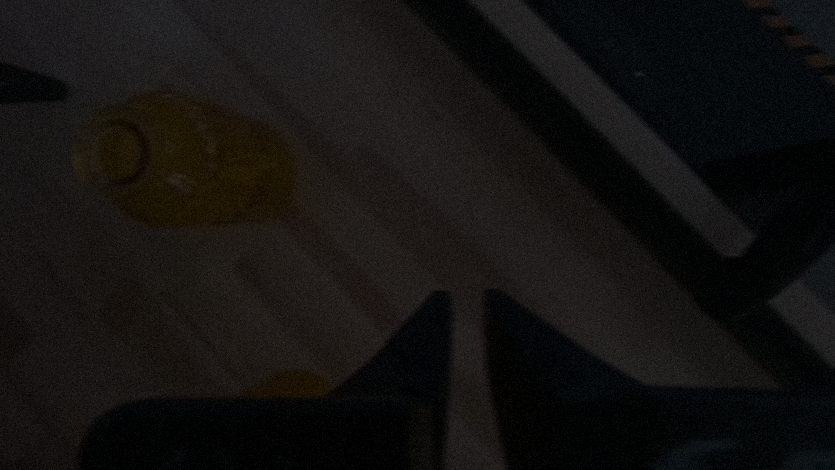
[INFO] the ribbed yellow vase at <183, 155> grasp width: 5.7 cm
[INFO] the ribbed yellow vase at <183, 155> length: 9.9 cm
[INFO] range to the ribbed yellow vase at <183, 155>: 16.7 cm
